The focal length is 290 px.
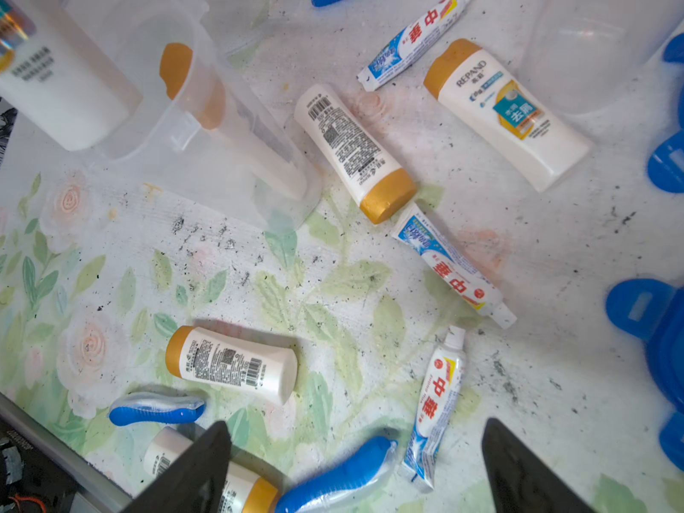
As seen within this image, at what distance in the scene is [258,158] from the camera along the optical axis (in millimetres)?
182

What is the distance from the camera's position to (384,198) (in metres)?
0.207

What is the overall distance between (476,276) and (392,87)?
0.530 ft

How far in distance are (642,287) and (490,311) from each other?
87 mm

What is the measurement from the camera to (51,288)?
35.2cm

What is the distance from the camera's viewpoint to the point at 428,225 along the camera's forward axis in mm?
203

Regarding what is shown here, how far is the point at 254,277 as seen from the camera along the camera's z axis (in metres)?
0.260

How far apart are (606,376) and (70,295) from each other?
501 millimetres

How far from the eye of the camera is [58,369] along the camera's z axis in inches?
12.92

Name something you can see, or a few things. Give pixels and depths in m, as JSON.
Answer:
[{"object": "toothpaste tube", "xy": [438, 400], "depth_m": 0.183}, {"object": "blue toothbrush", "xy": [342, 477], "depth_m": 0.197}]

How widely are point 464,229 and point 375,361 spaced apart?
4.44 inches

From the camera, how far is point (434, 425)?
18.1cm

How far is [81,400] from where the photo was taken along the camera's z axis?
31.0cm

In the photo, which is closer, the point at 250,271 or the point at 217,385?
the point at 217,385

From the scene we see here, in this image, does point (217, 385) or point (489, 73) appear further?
point (217, 385)

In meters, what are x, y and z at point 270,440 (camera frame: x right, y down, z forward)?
(-0.058, 0.140, 0.232)

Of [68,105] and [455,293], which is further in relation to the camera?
[455,293]

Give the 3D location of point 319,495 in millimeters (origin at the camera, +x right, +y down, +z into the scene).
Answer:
(-16, 160, 200)
